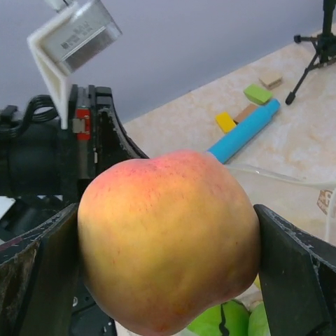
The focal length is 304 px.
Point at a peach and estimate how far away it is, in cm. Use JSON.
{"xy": [169, 238], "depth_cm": 10.5}
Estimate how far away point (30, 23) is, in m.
0.510
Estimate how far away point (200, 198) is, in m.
0.114
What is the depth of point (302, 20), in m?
0.680
